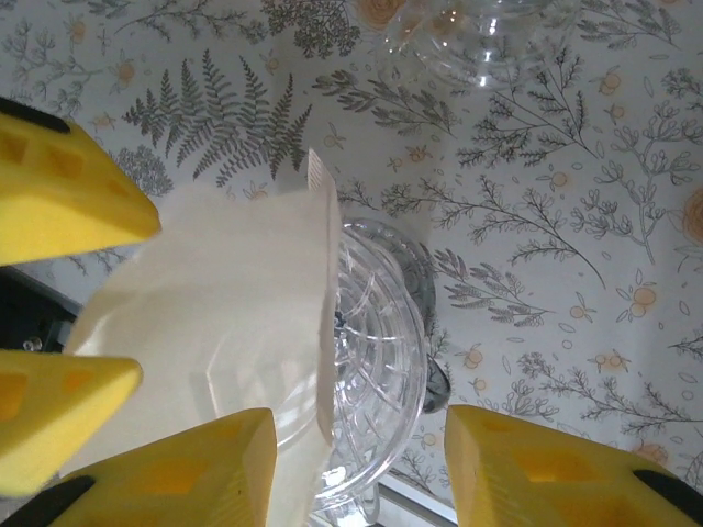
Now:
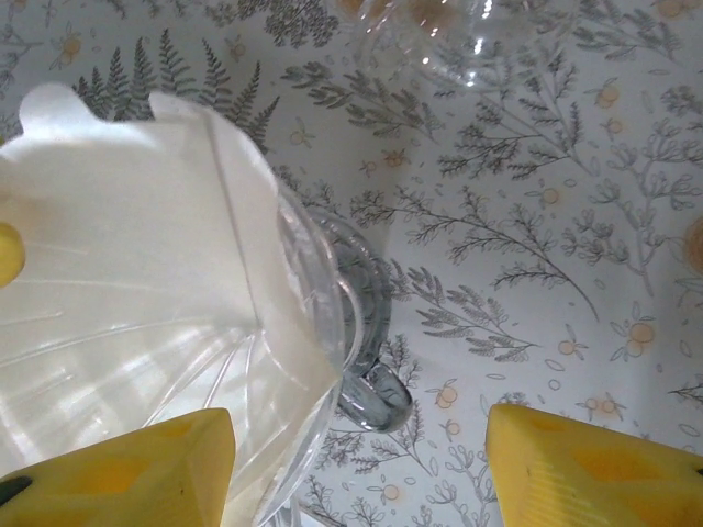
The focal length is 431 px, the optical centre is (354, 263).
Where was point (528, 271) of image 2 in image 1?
[541, 247]
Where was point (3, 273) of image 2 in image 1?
moved
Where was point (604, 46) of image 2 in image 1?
[607, 36]
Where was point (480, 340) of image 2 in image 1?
[500, 309]
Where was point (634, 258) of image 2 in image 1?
[636, 231]
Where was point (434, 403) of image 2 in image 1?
[463, 364]
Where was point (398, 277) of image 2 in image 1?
[426, 258]
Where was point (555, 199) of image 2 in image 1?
[563, 181]
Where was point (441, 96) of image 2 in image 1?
[456, 93]
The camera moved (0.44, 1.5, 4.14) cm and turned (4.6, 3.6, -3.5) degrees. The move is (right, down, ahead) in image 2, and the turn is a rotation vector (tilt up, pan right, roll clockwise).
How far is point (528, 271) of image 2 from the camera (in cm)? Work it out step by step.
Match in image 1: (541, 247)
Lens distortion: small
With the camera's turn undone = (541, 247) rotated by (-4.6, -3.6, 3.5) degrees = (509, 292)
Parallax in y = 292 − 271 = 21 px
Pixels from centre = 292 − 263 = 29 px
Depth = (focal length × move down − pixels from centre × move ahead) ÷ parallax = (431 × 1.5 − 29 × 4.14) ÷ 21 = (646.5 − 120.06) ÷ 21 = 526.44 ÷ 21 = 25.1 cm
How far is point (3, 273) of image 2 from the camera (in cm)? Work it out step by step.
Match in image 1: it moved, so can't triangulate
Estimated depth ≈ 10.2 cm
